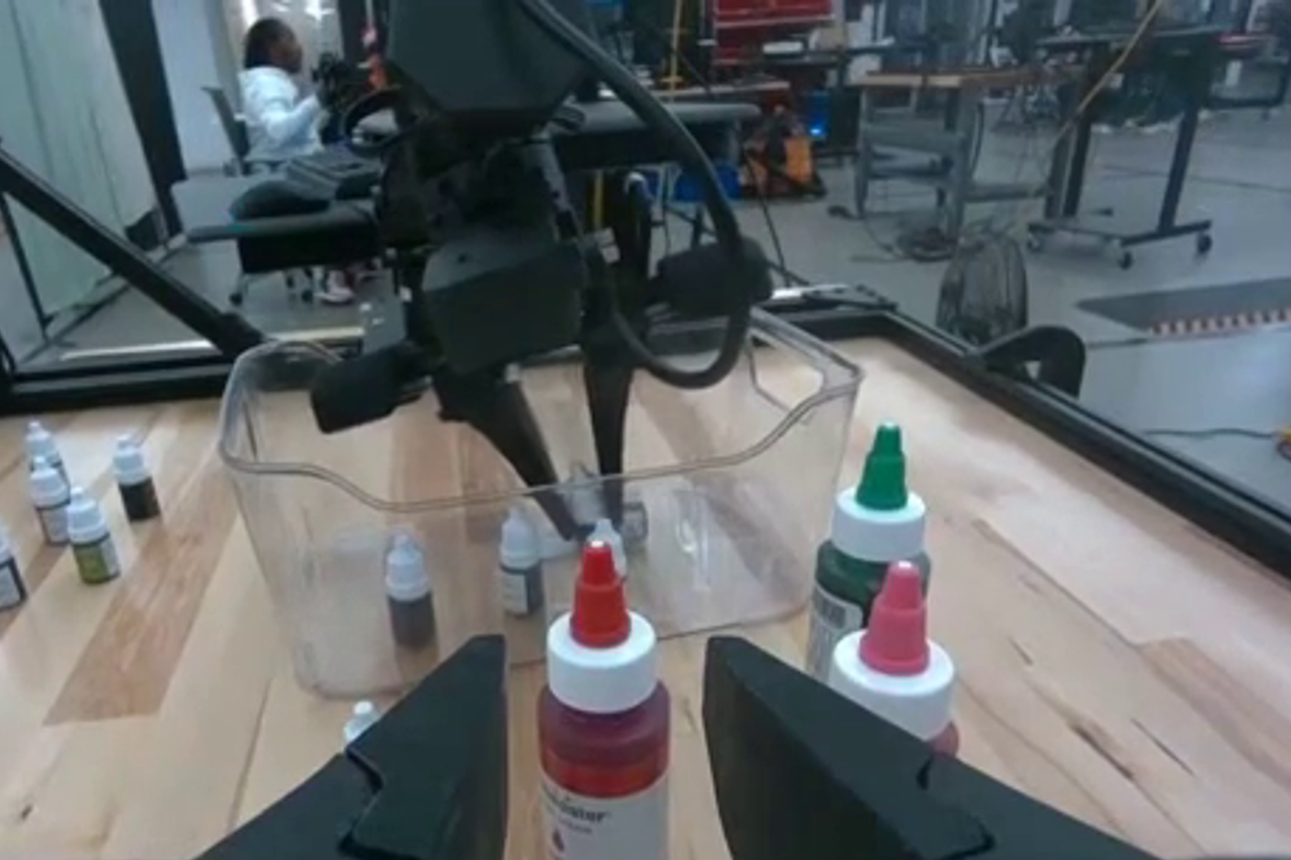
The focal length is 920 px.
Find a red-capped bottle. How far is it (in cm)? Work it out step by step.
Location: (607, 709)
Edges: (542, 745), (669, 745)
Size in pixels = 669 - 542 = 127 px
True size ≈ 3.2 cm
Depth = focal length × true size / size in pixels = 920 × 3.2 / 127 = 23.2 cm
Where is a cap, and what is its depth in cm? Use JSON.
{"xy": [894, 644], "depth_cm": 21.6}
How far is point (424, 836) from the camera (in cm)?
6.2
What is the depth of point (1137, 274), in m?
3.266
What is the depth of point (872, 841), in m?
0.065
